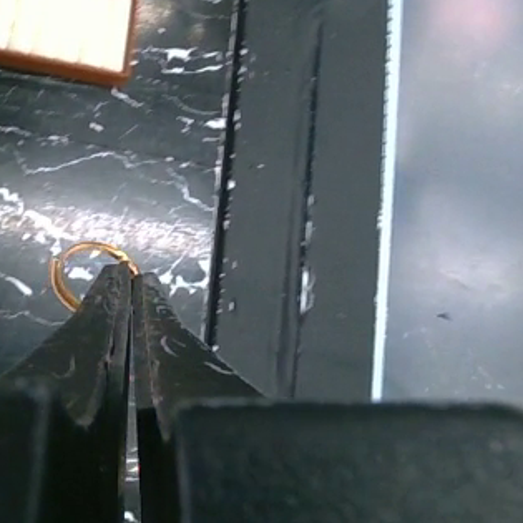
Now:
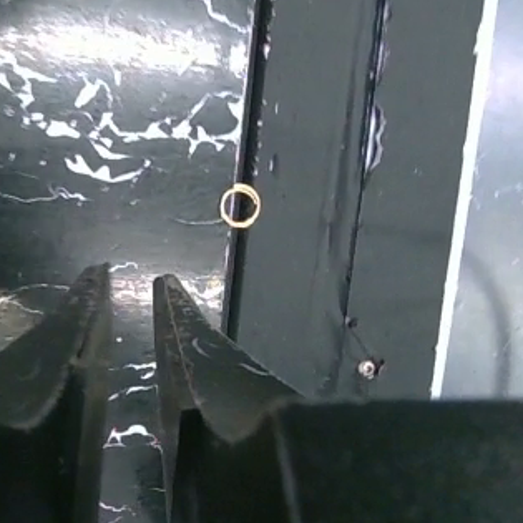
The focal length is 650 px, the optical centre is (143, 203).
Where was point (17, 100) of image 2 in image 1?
[49, 251]
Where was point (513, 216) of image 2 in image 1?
[421, 353]
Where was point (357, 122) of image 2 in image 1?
[294, 276]
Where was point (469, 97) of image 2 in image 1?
[377, 261]
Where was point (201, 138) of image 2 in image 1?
[179, 284]
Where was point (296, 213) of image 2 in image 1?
[250, 343]
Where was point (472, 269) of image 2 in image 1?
[391, 392]
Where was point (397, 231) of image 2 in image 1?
[329, 361]
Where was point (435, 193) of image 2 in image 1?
[357, 332]
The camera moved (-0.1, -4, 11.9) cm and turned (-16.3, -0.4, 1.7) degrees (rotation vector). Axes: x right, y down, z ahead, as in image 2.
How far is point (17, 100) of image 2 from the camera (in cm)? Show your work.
In image 1: (49, 251)
Lens distortion: small
Corrected for the turn = (49, 251) rotated by (16.3, 0.4, -1.7) degrees = (51, 67)
Parallax in x = 51 - 17 = 34 px
Pixels from centre = 51 - 143 = -92 px
Depth = (focal length × move right - pixels from centre × move ahead) / parallax = (650 × (-0.1) - (-92) × 11.9) / 34 = (-65 - (-1094.8)) / 34 = 1029.8 / 34 = 30.3 cm
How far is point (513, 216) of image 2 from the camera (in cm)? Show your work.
In image 1: (421, 353)
Lens distortion: small
Corrected for the turn = (421, 353) rotated by (16.3, 0.4, -1.7) degrees = (422, 157)
Parallax in x = 422 - 513 = -91 px
Pixels from centre = 422 - 143 = 279 px
Depth = (focal length × move right - pixels from centre × move ahead) / parallax = (650 × (-0.1) - 279 × 11.9) / (-91) = (-65 - 3320.1) / (-91) = -3385.1 / (-91) = 37.2 cm
